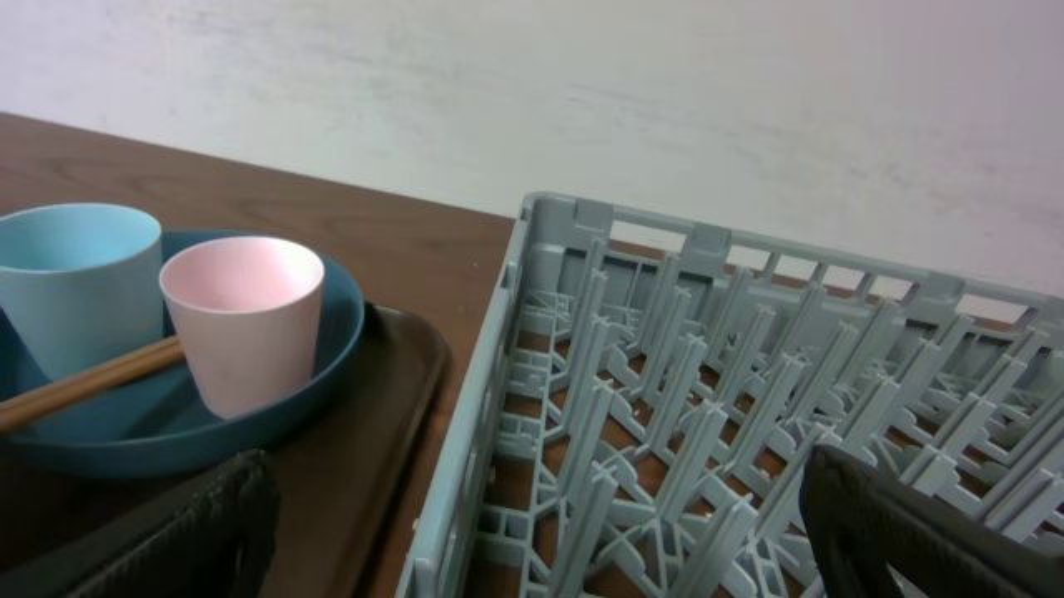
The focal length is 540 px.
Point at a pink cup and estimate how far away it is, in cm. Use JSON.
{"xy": [241, 281], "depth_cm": 30.3}
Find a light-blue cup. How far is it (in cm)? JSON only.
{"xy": [78, 248], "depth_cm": 29.5}
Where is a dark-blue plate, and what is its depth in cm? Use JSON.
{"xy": [193, 439], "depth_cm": 23.1}
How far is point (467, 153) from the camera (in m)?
0.580
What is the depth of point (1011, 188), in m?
0.540
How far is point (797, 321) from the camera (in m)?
0.394
